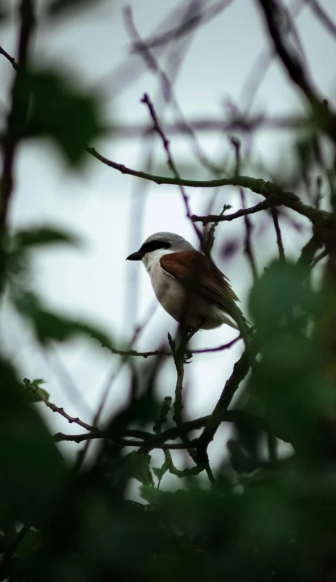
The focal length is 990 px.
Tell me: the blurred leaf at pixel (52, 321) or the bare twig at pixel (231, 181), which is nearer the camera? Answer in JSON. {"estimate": "blurred leaf"}
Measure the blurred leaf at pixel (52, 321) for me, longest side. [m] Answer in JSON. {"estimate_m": 0.084}
